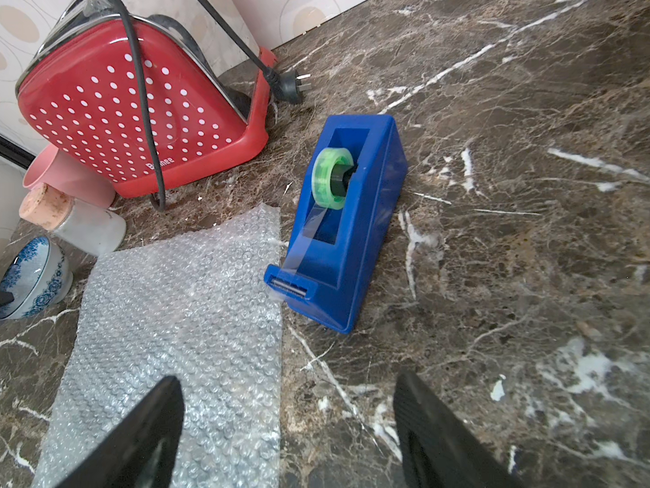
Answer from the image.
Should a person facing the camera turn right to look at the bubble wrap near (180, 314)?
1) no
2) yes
2
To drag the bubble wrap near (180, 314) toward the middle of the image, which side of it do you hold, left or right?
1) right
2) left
1
